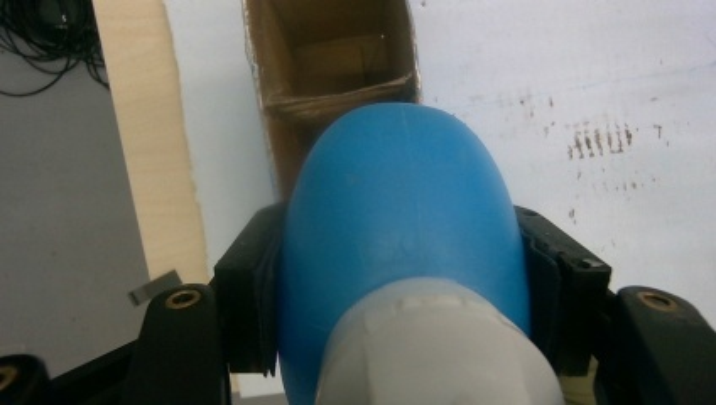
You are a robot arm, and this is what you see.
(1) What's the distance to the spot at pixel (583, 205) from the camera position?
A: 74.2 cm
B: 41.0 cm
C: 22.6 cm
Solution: B
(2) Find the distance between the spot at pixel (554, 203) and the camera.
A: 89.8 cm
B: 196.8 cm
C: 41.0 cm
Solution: C
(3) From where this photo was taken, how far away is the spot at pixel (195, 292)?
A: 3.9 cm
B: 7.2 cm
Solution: B
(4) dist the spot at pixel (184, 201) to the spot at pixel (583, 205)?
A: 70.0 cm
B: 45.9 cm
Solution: B
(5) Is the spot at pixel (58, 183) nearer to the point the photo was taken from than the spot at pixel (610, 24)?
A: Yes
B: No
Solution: B
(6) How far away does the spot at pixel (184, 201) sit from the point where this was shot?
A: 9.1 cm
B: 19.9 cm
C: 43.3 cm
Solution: C
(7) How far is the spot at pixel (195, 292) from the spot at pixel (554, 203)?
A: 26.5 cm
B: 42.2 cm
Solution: B
